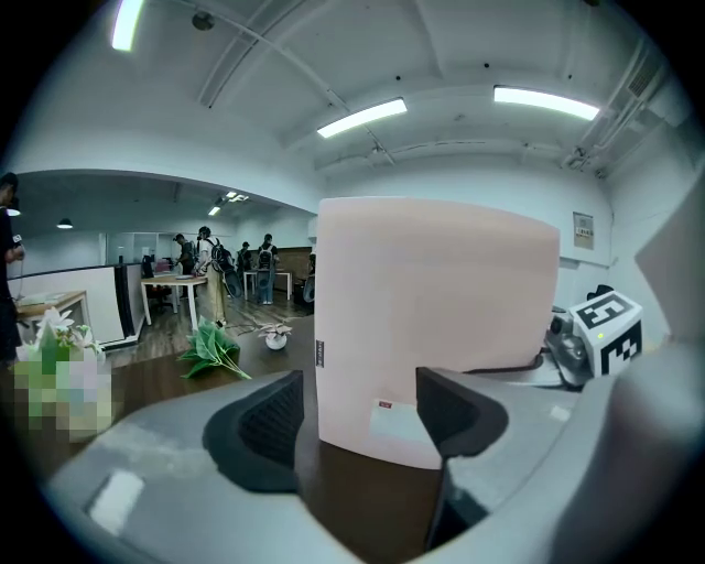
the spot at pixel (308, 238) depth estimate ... 3.67 m
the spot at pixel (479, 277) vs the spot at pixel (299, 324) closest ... the spot at pixel (479, 277)
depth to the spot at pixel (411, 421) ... 0.16 m
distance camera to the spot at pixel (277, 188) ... 2.53 m
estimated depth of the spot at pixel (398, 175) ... 2.64 m
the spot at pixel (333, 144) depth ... 2.47 m
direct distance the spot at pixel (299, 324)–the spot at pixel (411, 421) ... 0.60 m
